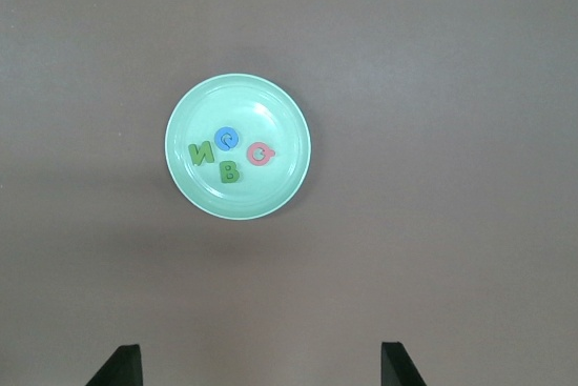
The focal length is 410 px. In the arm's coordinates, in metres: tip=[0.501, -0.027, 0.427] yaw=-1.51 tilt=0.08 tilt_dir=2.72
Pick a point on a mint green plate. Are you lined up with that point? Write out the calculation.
Mint green plate: at (238, 143)
Going straight down, the gripper lands at: (288, 189)
Gap right in the picture ≈ -0.071 m
Gap up in the picture ≈ 0.064 m
Picture right, in the arm's axes = (cos(yaw), sin(yaw)) = (cos(-1.51), sin(-1.51)) = (0.061, -0.998)
Picture up, in the arm's axes = (-sin(yaw), cos(yaw)) = (0.998, 0.061)
Move = gap right * picture right + gap up * picture up = -0.071 * (0.061, -0.998) + 0.064 * (0.998, 0.061) = (0.060, 0.075) m
Target = tip + move = (0.501, -0.027) + (0.060, 0.075) = (0.561, 0.048) m
Length of the move = sqrt(0.060^2 + 0.075^2) = 0.096 m
Lined up (within 0.02 m)? 0.096 >= 0.02, so no
